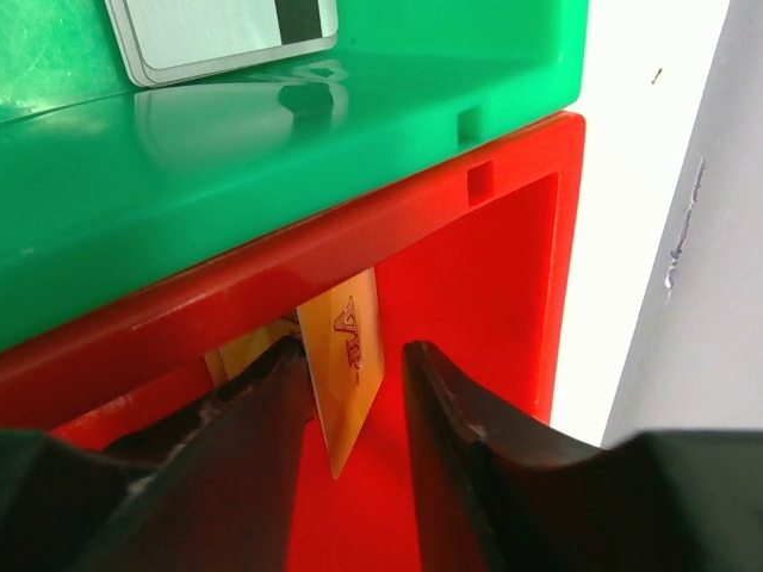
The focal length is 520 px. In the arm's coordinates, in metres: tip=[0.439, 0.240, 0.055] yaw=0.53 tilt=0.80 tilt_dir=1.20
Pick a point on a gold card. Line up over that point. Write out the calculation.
Gold card: at (341, 399)
Spot straight below the gripper: (351, 344)
Offset right in the image ≈ -0.006 m
Offset up in the image ≈ -0.015 m
Image right, in the arm's axes = (cos(yaw), sin(yaw)) = (cos(0.53), sin(0.53)) = (0.863, 0.506)
Image up, in the arm's axes = (-sin(yaw), cos(yaw)) = (-0.506, 0.863)
Move = offset right × image right + offset up × image up = -0.006 × (0.863, 0.506) + (-0.015) × (-0.506, 0.863) = (0.002, -0.016) m
New position = tip + move = (0.439, 0.240) + (0.002, -0.016) = (0.441, 0.224) m
Distance to move = √(0.002² + (-0.016)²) = 0.016 m
Lined up before moving (within 0.02 m)? 0.016 < 0.02, so yes
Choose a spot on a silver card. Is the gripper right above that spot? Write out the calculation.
Silver card: at (219, 30)
Spot straight below the gripper: (351, 344)
Offset right in the image ≈ -0.021 m
Offset up in the image ≈ 0.083 m
Image right, in the arm's axes = (cos(yaw), sin(yaw)) = (cos(0.53), sin(0.53)) = (0.863, 0.506)
Image up, in the arm's axes = (-sin(yaw), cos(yaw)) = (-0.506, 0.863)
Move = offset right × image right + offset up × image up = -0.021 × (0.863, 0.506) + 0.083 × (-0.506, 0.863) = (-0.060, 0.061) m
New position = tip + move = (0.439, 0.240) + (-0.060, 0.061) = (0.379, 0.301) m
Distance to move = √((-0.060)² + 0.061²) = 0.086 m
Lined up (within 0.02 m)? 0.086 ≥ 0.02, so no
